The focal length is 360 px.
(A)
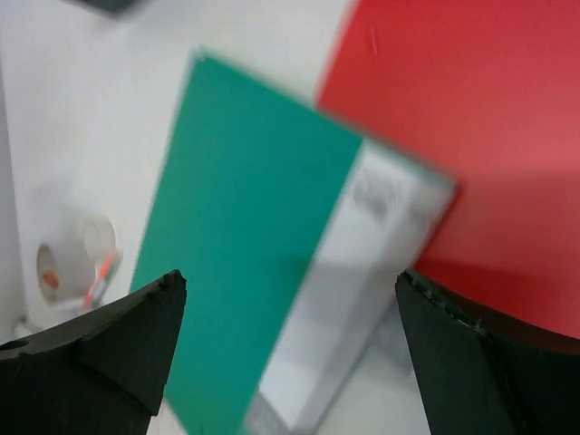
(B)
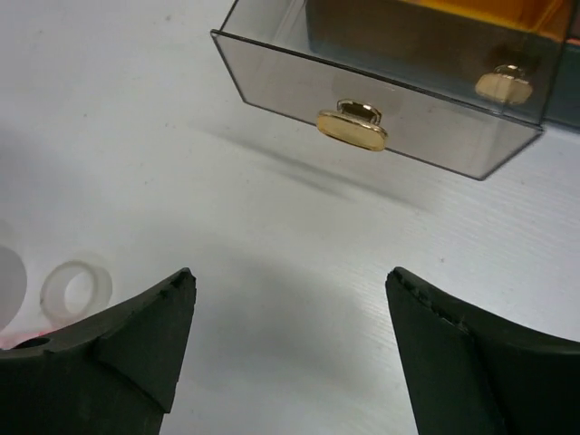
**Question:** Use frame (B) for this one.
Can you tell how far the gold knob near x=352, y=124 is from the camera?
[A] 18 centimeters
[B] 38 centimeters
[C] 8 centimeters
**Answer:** [A] 18 centimeters

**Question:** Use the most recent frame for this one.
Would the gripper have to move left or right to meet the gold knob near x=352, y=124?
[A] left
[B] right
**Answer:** [B] right

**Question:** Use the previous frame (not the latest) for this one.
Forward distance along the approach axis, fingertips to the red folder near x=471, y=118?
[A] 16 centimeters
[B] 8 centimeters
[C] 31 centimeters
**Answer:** [B] 8 centimeters

